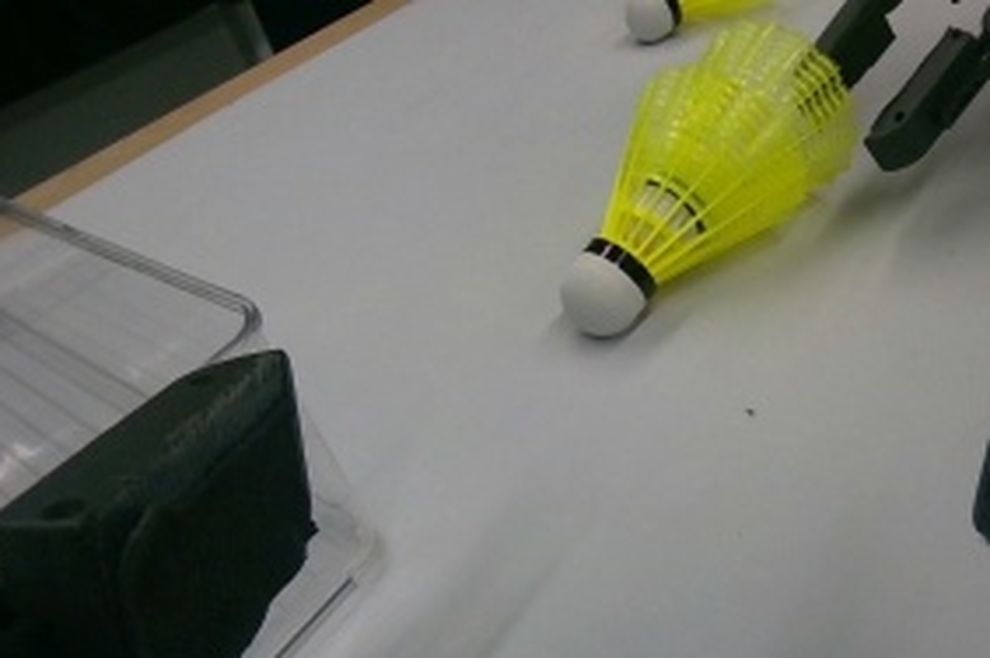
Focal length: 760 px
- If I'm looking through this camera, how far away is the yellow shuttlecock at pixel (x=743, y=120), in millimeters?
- 241 millimeters
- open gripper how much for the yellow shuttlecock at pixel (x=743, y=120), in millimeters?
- 57 millimeters
